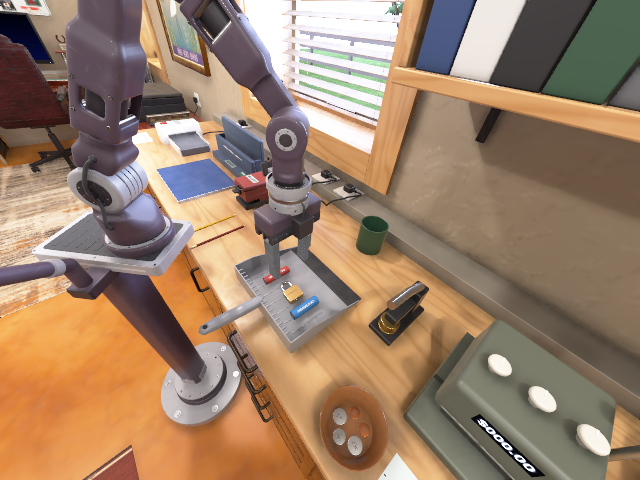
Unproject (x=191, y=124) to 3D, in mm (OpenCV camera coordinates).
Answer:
(-650, -585, 1192)

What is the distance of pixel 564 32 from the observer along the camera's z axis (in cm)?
24.2

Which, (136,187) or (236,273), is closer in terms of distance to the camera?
(136,187)

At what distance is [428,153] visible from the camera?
0.65 metres

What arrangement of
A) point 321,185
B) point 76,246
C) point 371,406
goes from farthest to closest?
point 321,185 → point 76,246 → point 371,406

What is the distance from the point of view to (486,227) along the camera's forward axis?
23.84 inches

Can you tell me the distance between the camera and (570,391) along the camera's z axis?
34.4 centimetres

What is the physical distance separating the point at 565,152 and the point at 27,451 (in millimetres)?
2002

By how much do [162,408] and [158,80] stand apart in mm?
3080

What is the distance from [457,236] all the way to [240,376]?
1.16 m

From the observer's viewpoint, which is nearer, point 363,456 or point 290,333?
point 363,456

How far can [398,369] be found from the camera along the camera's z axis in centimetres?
47.4

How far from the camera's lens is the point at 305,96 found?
122.4 cm

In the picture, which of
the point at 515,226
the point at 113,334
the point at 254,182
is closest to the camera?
the point at 515,226

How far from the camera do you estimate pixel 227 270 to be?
0.63 m

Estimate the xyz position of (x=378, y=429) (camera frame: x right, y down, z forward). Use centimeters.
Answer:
(9.6, 31.1, 38.6)

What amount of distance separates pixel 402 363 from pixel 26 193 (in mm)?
3423

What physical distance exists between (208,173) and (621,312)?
1.26m

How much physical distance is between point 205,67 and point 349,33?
103.5cm

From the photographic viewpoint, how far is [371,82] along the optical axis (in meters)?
0.91

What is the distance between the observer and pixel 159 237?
49.1cm

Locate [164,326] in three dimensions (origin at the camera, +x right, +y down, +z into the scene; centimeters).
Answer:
(-50.6, 28.1, 76.6)
